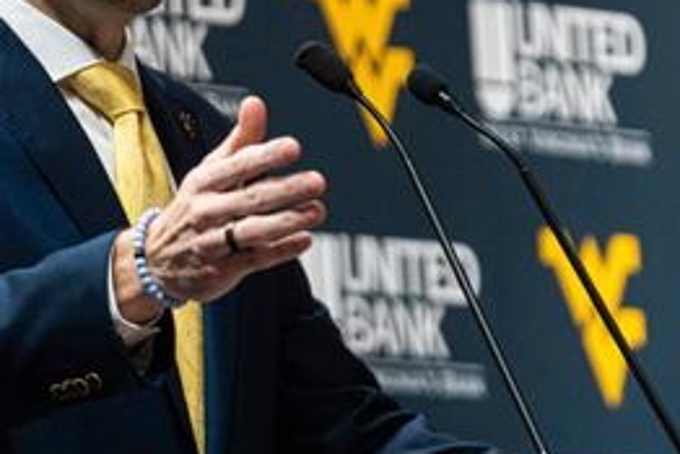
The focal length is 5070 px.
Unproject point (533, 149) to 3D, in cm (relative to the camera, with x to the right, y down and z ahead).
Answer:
(39, -16, 1012)

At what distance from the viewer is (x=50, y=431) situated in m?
5.60

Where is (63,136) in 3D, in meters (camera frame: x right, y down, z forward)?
(-0.32, -0.10, 5.81)

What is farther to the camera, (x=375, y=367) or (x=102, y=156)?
(x=375, y=367)

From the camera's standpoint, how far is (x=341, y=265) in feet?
31.2

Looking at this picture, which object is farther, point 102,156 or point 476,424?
point 476,424

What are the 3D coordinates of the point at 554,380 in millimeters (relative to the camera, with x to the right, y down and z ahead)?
(426, 305, 10080)

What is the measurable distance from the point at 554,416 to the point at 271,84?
1022 millimetres

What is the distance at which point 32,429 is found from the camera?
5.59 m

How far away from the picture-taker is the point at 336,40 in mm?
9671

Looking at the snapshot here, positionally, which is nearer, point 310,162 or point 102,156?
point 102,156

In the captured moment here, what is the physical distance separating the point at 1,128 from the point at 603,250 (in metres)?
4.67

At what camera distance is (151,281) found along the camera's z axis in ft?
15.8

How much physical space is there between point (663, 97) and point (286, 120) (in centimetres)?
133

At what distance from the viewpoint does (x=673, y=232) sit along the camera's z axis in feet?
34.6

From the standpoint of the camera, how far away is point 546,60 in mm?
10196

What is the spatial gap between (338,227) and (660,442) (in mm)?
1067

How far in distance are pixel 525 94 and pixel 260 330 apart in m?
4.01

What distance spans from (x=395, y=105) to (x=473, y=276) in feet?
1.21

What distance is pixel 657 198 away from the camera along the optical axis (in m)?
10.5

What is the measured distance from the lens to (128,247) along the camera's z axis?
488cm
